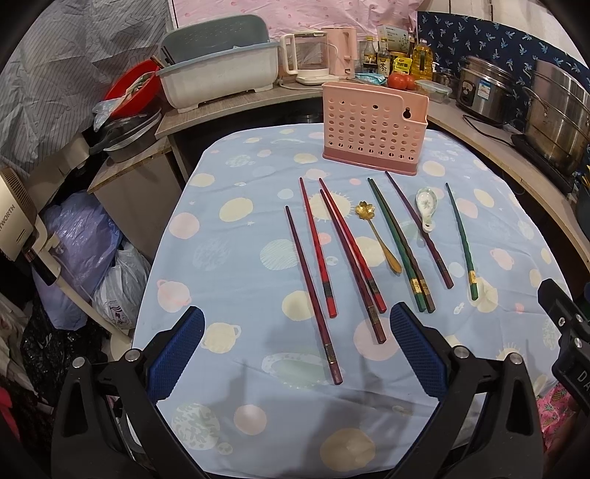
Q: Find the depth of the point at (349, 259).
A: 256 mm
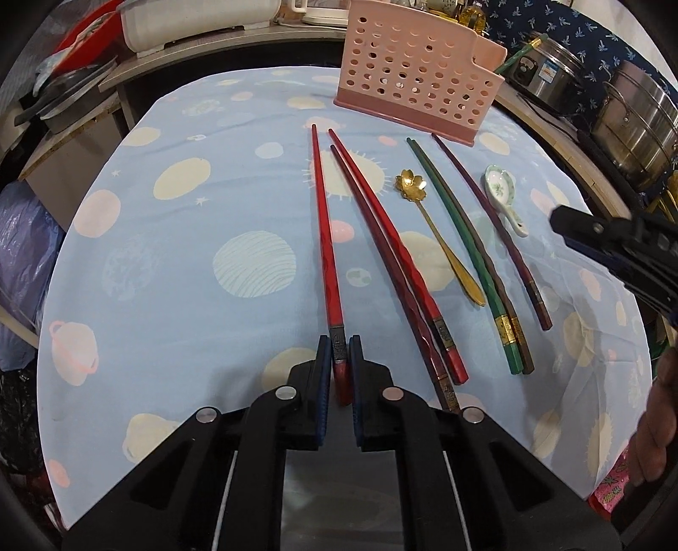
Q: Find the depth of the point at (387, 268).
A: 155 mm
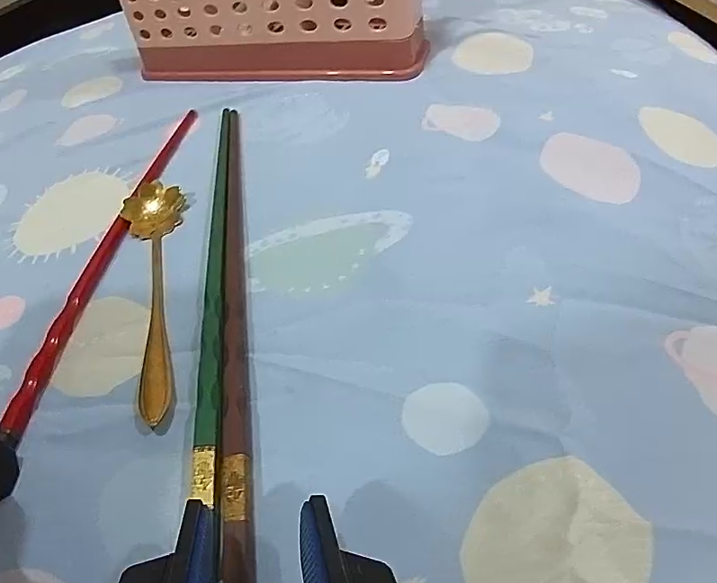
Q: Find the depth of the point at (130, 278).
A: 206 mm
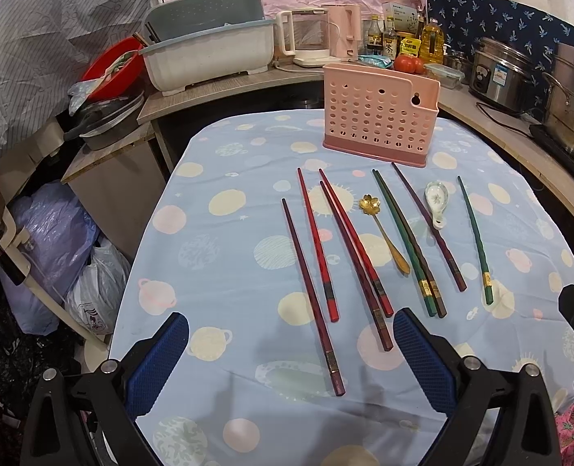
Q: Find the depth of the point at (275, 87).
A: 694 mm
